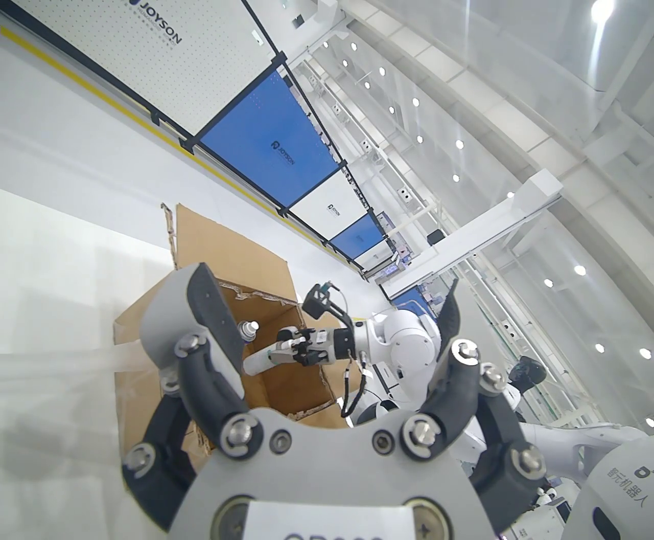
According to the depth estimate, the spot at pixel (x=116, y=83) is 1.56 metres from the camera.
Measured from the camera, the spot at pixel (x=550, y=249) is 7.01 metres away.
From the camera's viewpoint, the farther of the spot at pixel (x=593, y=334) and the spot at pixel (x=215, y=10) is the spot at pixel (x=593, y=334).
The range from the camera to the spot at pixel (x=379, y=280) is 7.01 metres.
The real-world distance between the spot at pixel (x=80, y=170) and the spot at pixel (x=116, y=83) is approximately 0.99 metres.
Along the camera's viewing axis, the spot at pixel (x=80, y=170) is 1.10 metres out.
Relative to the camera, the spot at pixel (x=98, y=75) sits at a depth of 1.54 metres.
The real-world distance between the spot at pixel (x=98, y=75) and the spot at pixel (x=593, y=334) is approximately 11.07 metres.
